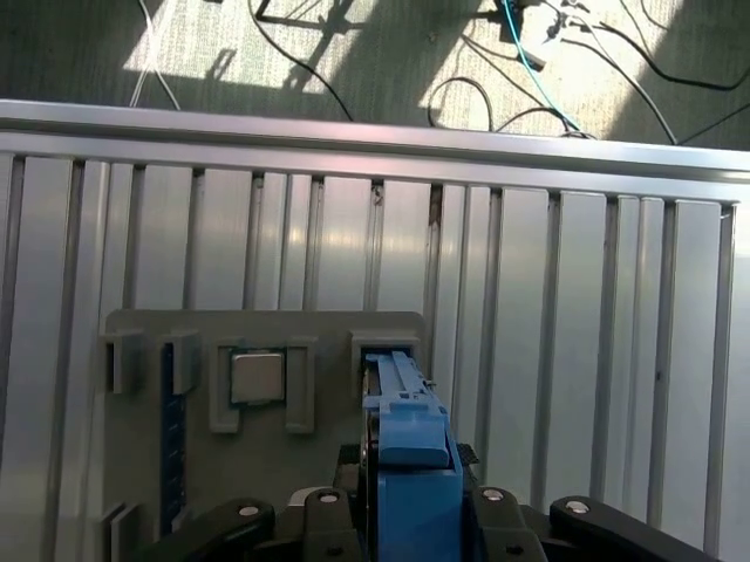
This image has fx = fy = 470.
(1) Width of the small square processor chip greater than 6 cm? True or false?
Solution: false
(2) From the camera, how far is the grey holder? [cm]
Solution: Maybe 29.6 cm.
